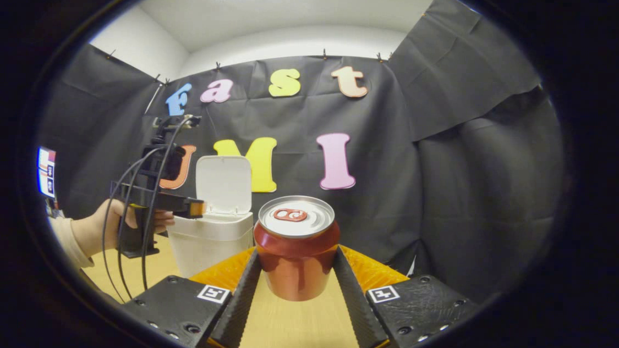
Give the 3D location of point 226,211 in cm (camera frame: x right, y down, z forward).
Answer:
(-26.3, 13.7, 50.7)

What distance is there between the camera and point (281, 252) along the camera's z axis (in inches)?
3.99

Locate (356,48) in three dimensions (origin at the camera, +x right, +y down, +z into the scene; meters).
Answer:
(0.414, -1.179, 1.057)

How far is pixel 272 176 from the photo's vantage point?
33.33 inches

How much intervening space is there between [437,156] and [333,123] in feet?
1.79

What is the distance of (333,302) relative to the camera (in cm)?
38.3

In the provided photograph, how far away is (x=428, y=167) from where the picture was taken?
2.231 feet

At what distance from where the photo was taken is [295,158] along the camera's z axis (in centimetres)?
85.9

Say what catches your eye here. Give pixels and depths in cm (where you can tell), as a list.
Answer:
- white bin (211, 239): 31.1 cm
- red can (296, 253): 10.1 cm
- wooden table (282, 331)

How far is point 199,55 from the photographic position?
1.22m

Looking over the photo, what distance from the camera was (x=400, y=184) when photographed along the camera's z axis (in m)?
0.78

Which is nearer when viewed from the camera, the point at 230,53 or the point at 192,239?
the point at 192,239

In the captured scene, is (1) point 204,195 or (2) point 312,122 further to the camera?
(2) point 312,122

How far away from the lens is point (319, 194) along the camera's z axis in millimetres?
815

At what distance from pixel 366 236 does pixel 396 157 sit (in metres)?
0.47

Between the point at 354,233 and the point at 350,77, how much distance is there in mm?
985

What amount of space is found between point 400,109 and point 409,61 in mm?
336
